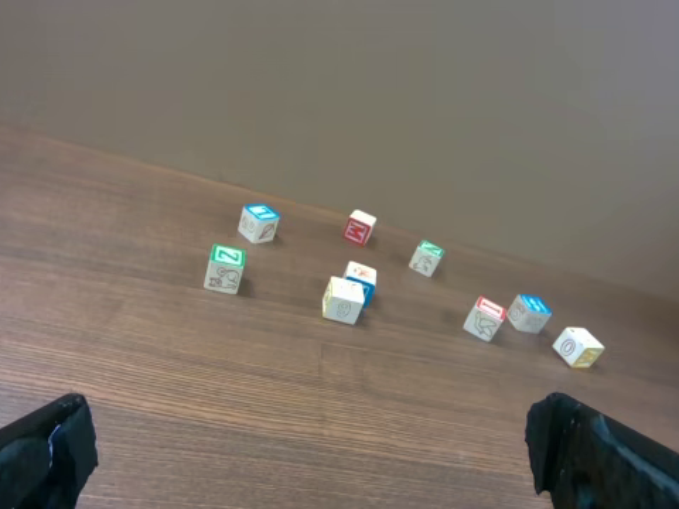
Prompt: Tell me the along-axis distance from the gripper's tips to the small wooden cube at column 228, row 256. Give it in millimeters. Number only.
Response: 288

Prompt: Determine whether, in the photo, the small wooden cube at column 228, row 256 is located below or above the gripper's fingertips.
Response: above

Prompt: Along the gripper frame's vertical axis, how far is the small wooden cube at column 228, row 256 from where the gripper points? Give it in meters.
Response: down 0.104

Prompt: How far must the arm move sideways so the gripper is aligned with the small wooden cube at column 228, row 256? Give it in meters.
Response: left 0.079

